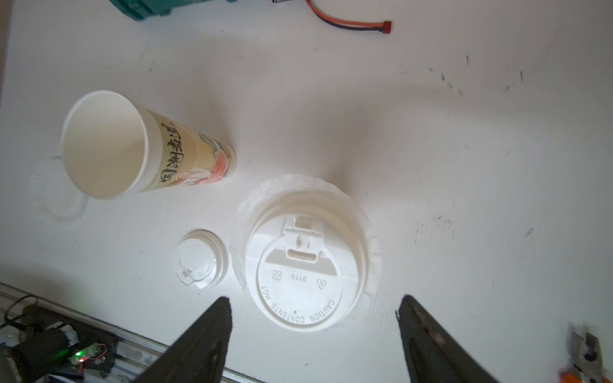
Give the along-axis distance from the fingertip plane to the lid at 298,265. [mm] Close to 51 millimetres.
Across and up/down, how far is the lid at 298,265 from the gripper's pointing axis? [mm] It's 10 millimetres left and 27 millimetres down in the gripper's frame.
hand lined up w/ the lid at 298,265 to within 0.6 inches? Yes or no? no
